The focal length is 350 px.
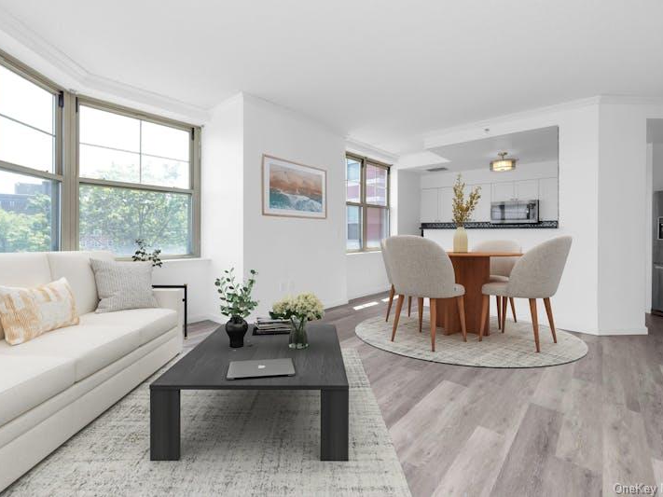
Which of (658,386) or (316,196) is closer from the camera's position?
(658,386)

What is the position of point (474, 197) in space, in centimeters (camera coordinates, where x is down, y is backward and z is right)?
(-51, -360, 142)

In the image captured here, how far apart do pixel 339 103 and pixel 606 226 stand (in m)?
3.11

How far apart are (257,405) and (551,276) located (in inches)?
102

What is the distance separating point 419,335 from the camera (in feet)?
11.3

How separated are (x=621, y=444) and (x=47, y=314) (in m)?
3.06

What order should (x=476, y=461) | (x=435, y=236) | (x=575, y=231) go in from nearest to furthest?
(x=476, y=461) → (x=575, y=231) → (x=435, y=236)

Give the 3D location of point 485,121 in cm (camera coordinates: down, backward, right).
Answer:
(-162, -459, 196)

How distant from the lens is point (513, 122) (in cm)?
442

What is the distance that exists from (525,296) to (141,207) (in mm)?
3878

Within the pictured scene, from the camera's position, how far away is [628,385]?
2386mm

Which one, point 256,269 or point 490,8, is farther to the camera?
point 256,269

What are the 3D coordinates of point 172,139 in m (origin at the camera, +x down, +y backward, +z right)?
(-1.27, -4.04, -1.85)

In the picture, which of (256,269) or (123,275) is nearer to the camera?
(123,275)

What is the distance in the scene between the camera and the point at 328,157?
4.78 meters

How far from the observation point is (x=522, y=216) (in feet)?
20.2

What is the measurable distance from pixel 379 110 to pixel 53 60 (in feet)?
10.3

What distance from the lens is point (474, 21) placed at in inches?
98.1

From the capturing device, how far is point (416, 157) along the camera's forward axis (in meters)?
6.35

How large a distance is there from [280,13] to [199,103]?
1913mm

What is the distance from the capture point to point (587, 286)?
386 centimetres

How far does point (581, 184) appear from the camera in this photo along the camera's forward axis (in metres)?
3.91

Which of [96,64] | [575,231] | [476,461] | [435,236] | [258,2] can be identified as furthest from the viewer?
[435,236]
